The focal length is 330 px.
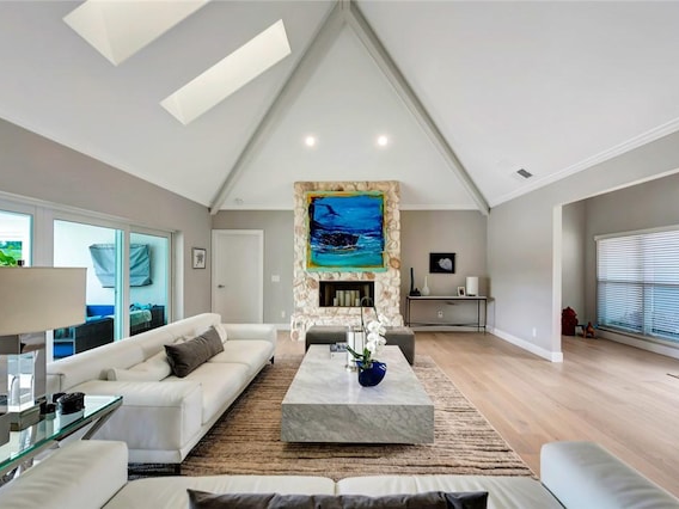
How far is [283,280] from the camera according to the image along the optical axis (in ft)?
22.5

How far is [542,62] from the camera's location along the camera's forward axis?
310cm

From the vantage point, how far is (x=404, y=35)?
3.72 meters

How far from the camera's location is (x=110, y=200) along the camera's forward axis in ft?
12.2

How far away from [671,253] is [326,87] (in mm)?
5859

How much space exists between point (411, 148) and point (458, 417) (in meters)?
4.20

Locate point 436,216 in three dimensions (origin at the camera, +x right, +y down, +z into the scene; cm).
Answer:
(207, -80, 692)

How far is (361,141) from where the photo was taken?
5.45 meters

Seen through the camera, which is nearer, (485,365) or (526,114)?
(526,114)

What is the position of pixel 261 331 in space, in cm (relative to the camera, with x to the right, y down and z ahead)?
(-100, 99, 420)

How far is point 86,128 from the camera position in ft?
10.2

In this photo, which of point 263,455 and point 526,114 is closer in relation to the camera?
point 263,455

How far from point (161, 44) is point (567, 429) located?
479 centimetres

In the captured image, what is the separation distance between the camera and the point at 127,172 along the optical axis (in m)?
3.99

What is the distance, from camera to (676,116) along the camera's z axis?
282cm

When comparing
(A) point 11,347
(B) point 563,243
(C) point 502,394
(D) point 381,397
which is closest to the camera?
(A) point 11,347

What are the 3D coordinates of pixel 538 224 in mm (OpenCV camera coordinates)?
(3071, -469, 5038)

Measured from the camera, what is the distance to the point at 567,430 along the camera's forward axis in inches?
107

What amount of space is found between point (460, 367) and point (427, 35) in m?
4.00

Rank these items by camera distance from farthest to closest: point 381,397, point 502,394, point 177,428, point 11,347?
point 502,394, point 381,397, point 177,428, point 11,347

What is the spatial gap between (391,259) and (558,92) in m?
3.65

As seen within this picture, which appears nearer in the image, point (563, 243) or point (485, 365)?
point (485, 365)

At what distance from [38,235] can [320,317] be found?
4285mm
